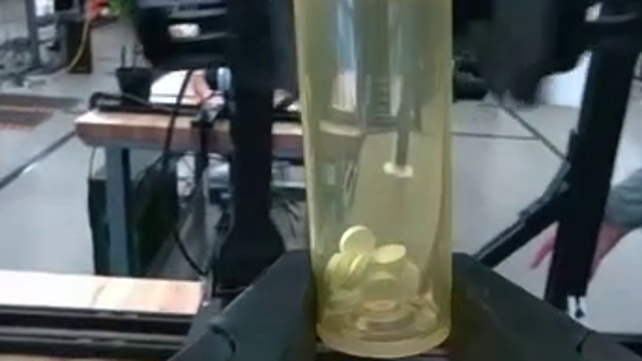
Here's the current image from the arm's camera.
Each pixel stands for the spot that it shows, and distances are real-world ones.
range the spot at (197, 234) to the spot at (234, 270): 2.02 metres
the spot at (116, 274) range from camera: 1.89 metres
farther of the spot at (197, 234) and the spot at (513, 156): The spot at (513, 156)
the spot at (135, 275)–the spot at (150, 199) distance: 0.27 metres
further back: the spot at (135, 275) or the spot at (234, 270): The spot at (135, 275)
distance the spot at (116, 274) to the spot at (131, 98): 0.55 metres
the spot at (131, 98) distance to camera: 1.82 metres
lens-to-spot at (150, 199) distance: 2.08 metres
